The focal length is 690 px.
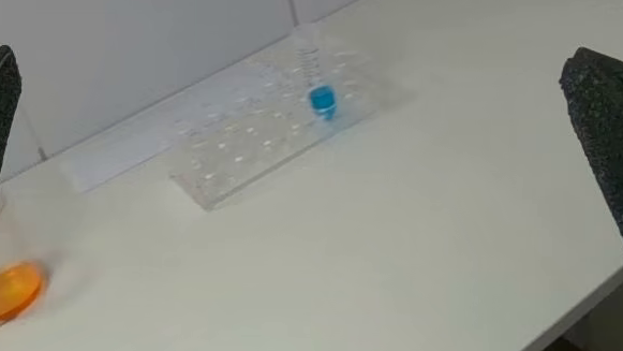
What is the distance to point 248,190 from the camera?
2.352ft

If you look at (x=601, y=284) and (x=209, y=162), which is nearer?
(x=601, y=284)

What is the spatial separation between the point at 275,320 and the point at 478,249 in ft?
0.588

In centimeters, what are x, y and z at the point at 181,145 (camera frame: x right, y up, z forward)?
(-15.3, 3.6, 80.0)

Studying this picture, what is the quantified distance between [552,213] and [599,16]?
0.347 m

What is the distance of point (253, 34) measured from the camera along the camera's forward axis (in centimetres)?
95.1

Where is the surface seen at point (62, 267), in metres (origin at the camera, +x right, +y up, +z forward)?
(-0.246, -0.091, 0.674)

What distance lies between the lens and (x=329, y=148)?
2.443ft

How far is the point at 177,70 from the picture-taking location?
905 mm

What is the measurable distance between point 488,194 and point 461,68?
0.216m

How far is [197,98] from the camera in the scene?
2.855ft

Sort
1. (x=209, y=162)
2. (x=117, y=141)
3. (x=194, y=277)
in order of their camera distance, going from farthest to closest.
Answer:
(x=117, y=141), (x=209, y=162), (x=194, y=277)

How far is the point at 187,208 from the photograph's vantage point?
0.710 m

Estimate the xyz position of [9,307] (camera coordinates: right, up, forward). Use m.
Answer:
(-0.284, -0.124, 0.639)

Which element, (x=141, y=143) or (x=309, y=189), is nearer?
(x=309, y=189)

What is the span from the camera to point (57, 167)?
80.6 cm

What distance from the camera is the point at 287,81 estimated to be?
86.3 cm

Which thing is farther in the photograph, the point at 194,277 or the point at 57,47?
the point at 57,47

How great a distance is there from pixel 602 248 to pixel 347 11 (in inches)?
20.40

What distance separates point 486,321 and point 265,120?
1.170 feet

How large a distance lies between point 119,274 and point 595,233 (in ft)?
1.369

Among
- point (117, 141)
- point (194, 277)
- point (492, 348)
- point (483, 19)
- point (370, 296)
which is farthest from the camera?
point (483, 19)

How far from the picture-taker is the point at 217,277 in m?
0.633
